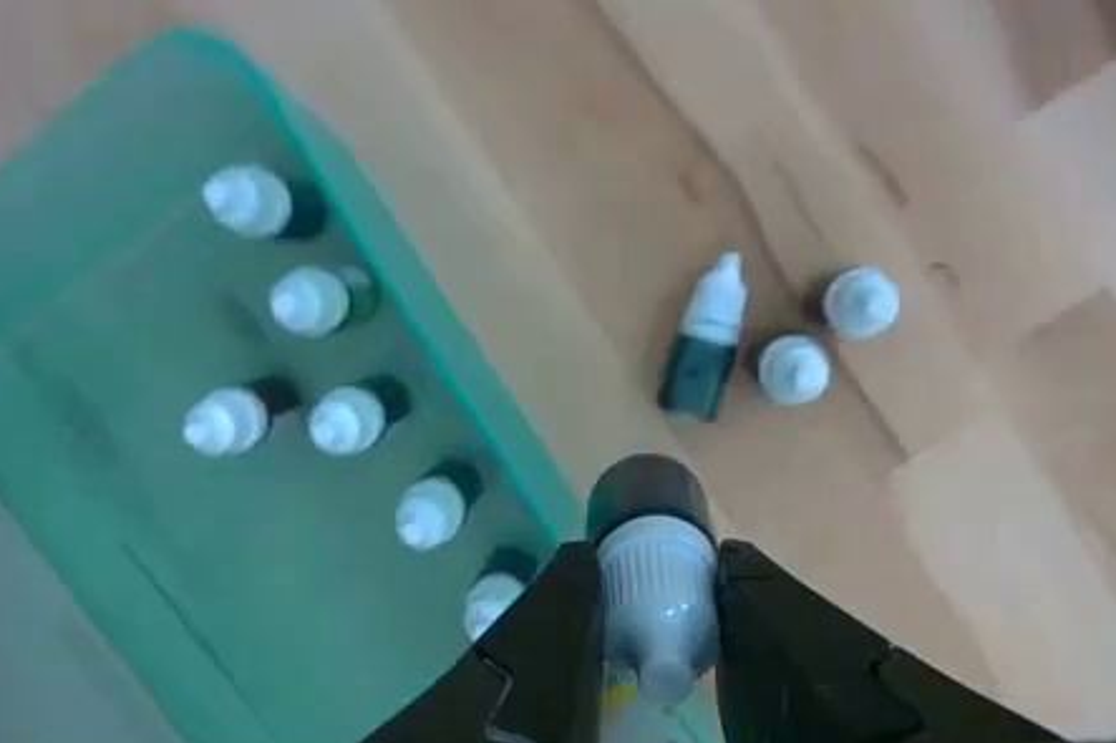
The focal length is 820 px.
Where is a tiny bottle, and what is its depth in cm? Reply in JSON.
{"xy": [270, 205], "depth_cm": 21.5}
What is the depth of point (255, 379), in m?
0.262
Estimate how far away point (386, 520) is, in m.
0.268
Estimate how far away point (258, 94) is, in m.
0.244
